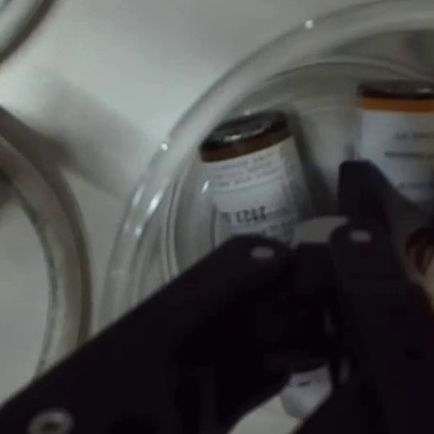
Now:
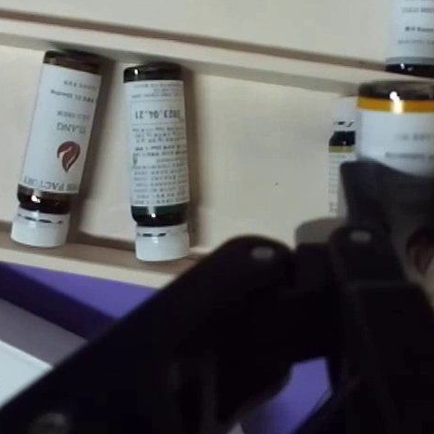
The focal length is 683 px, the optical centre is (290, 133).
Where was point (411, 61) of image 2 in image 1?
out of view
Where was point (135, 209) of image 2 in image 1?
out of view
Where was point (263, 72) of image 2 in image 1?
out of view
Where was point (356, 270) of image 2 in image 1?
on the gripper
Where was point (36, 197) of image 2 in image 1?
out of view
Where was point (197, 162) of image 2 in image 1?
out of view
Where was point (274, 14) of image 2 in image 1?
out of view
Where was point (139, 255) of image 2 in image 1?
out of view
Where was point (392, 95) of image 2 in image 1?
moved
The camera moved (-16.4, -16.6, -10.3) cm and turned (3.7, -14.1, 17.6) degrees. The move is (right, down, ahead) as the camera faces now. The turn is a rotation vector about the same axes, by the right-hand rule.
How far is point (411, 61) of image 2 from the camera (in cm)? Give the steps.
In image 1: out of view, so can't triangulate
Depth ≈ 26.8 cm
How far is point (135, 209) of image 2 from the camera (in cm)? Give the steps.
In image 1: out of view, so can't triangulate
Depth ≈ 27.3 cm
